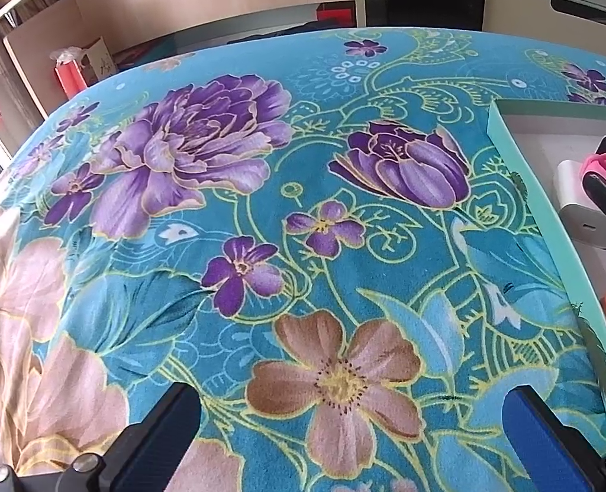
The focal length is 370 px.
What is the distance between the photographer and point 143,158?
0.938ft

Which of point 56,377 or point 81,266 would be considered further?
point 81,266

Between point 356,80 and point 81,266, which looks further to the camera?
point 356,80

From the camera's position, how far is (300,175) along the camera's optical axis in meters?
0.237

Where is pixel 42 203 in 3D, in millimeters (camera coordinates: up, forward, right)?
(45, 273, -244)

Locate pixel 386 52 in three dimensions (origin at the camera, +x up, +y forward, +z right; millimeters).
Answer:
(200, 327, 78)

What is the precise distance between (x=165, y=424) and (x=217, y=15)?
1.581 meters

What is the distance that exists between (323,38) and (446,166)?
0.247 m

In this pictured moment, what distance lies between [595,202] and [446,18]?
4.002 feet

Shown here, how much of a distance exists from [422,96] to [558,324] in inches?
8.45

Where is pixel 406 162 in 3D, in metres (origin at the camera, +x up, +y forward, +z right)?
(0.057, 0.232, 0.068)

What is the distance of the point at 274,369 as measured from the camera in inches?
6.17

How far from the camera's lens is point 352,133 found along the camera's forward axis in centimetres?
25.8

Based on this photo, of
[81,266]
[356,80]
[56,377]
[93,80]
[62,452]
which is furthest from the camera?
[93,80]

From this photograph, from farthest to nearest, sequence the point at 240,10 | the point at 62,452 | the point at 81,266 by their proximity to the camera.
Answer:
the point at 240,10 → the point at 81,266 → the point at 62,452

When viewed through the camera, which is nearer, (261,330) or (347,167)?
(261,330)

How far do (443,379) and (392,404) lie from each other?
0.025 metres

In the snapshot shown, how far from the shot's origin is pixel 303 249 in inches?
7.73

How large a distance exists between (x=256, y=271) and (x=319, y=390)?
0.073 metres

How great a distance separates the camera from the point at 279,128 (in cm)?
27.3

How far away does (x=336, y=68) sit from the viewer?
0.318 m

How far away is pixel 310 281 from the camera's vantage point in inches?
7.22

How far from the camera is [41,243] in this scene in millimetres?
249
